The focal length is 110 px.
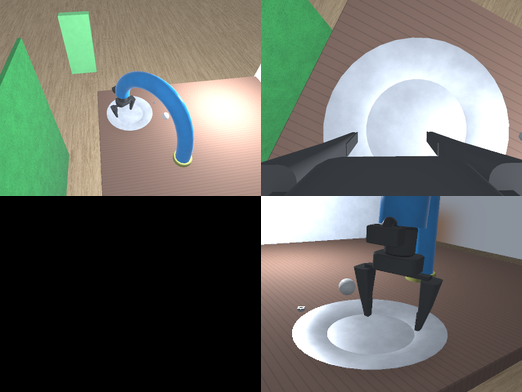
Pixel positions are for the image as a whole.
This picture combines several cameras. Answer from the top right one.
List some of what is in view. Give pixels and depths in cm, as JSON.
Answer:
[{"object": "plate", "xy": [416, 100], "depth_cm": 16.5}]

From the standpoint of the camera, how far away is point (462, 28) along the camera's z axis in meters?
0.171

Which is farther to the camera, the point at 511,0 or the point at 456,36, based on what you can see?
the point at 511,0

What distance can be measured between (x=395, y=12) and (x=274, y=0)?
44.8 centimetres

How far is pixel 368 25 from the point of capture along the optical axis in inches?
6.50

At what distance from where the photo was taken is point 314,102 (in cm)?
16.3

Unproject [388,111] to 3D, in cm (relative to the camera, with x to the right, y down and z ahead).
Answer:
(-0.4, 1.9, 16.4)

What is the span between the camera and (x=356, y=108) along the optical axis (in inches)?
6.16

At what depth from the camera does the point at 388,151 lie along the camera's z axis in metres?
0.165

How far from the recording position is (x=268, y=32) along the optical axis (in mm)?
368

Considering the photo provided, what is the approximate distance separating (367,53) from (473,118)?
0.181m

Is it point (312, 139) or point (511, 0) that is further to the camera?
point (511, 0)

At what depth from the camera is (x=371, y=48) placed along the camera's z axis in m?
0.166

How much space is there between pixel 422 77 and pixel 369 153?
137mm

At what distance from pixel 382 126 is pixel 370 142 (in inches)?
1.10

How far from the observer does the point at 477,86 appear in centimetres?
16.1

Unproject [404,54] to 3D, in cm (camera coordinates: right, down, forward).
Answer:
(1.8, -6.1, 15.6)

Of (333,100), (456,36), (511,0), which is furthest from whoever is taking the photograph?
(511,0)
